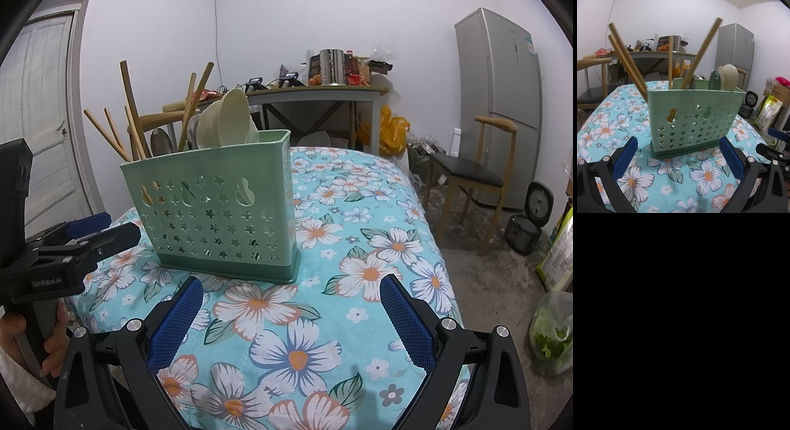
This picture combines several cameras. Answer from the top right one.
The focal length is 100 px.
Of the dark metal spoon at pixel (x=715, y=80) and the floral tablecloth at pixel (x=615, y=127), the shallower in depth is the dark metal spoon.
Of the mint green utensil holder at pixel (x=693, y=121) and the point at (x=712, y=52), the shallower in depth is the mint green utensil holder at pixel (x=693, y=121).
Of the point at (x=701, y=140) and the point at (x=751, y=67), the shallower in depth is the point at (x=701, y=140).
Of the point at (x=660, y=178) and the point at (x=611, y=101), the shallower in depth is the point at (x=660, y=178).
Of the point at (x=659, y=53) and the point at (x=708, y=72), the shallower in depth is the point at (x=659, y=53).
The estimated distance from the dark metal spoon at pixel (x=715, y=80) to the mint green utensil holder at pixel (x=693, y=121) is 3.0 inches.
